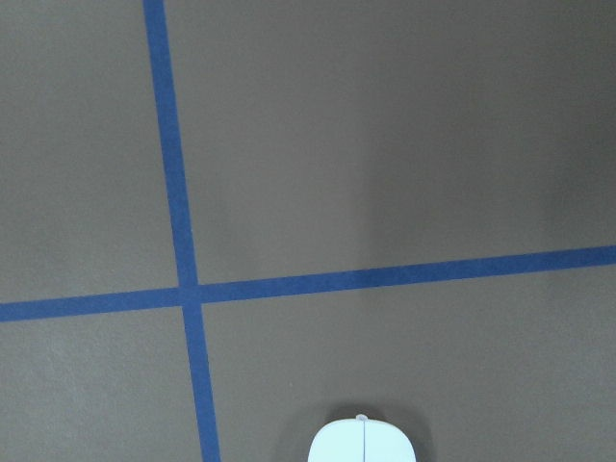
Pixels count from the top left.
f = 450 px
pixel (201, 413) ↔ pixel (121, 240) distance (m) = 0.10
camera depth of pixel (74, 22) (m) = 0.21
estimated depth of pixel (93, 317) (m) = 0.23
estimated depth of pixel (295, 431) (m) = 0.25
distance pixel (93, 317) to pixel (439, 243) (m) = 0.18
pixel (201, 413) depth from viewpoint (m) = 0.24
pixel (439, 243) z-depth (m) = 0.23
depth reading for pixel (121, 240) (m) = 0.23
